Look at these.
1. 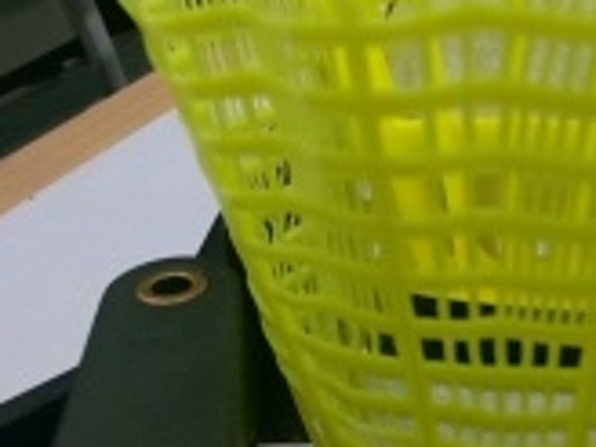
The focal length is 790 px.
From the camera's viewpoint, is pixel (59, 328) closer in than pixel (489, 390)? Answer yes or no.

No.

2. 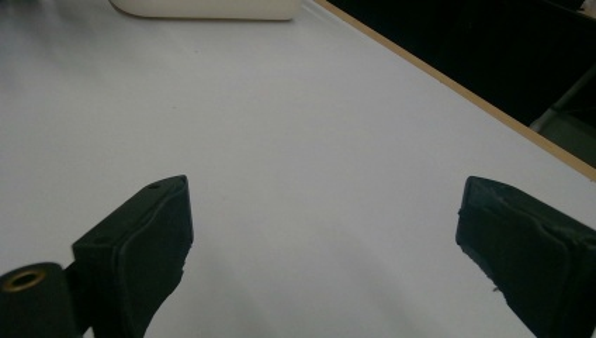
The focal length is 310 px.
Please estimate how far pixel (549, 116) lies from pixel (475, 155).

roughly 143.4 cm

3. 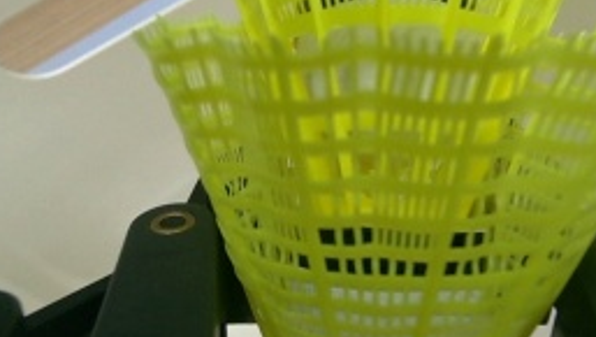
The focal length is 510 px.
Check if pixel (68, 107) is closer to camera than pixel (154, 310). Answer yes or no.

No.

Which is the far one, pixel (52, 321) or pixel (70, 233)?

I think pixel (70, 233).

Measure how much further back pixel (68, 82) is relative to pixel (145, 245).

Around 8.5 cm, I think.

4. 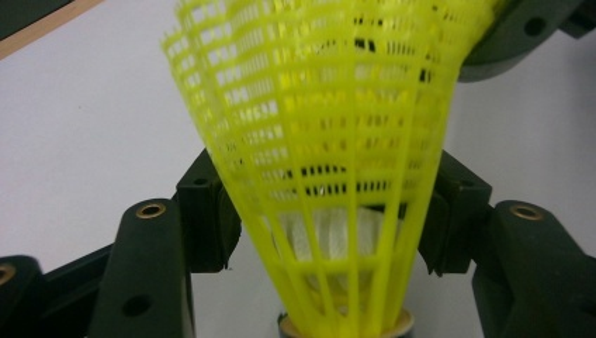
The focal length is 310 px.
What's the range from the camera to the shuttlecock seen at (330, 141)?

I'd say 5.8 cm.

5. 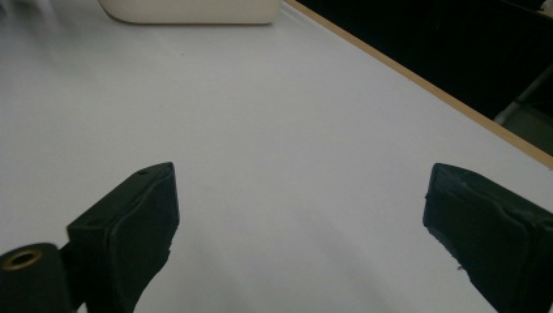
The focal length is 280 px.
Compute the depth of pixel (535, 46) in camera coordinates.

119.6 cm or so.

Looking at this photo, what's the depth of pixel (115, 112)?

The depth is 22.0 cm.

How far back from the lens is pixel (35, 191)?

About 16.0 cm.

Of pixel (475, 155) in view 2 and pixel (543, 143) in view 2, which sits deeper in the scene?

Pixel (543, 143) in view 2 is further away.

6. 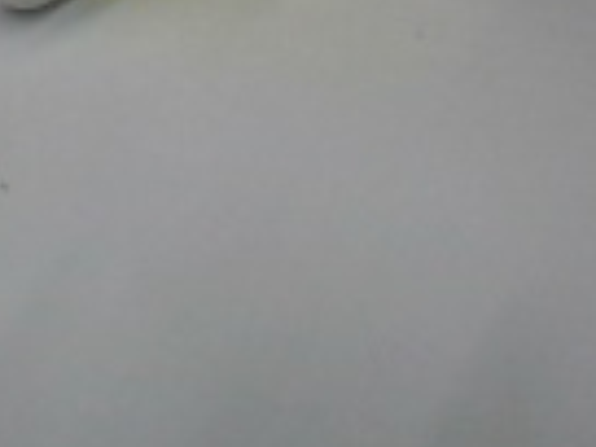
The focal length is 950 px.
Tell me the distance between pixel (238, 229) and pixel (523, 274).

Just about 5.3 cm.

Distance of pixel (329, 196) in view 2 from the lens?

The camera is 21.1 cm from pixel (329, 196) in view 2.

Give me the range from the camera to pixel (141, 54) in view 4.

It's roughly 25.6 cm from the lens.

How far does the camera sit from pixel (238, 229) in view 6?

Close to 18.8 cm.

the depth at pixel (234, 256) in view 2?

About 16.2 cm.

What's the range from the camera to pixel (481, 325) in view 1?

That's 6.0 cm.

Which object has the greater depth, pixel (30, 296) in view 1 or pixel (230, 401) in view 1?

The farther one is pixel (30, 296) in view 1.

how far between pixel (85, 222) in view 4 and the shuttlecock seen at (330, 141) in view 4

roughly 15.7 cm

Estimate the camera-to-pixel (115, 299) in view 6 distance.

Estimated at 17.8 cm.

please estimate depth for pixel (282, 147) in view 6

Roughly 20.3 cm.

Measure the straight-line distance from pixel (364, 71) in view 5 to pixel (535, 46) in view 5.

My estimate is 130.2 cm.

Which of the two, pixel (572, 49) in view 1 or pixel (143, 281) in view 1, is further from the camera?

Pixel (143, 281) in view 1.

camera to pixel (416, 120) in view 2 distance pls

The depth is 32.2 cm.

